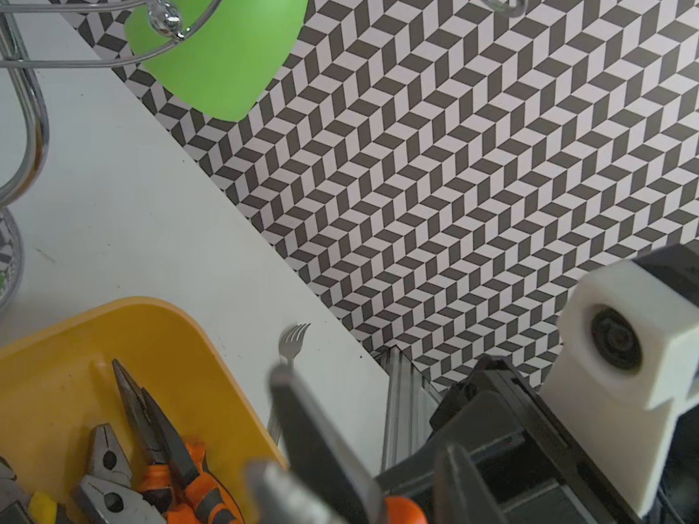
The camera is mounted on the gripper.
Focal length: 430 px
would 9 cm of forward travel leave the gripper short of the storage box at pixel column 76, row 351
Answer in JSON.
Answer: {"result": true}
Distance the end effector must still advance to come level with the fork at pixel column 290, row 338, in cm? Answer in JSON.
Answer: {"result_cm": 31.2}
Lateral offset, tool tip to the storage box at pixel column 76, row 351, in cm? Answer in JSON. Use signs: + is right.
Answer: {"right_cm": -18.6}
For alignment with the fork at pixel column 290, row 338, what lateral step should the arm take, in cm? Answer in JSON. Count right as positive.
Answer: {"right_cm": -7.4}
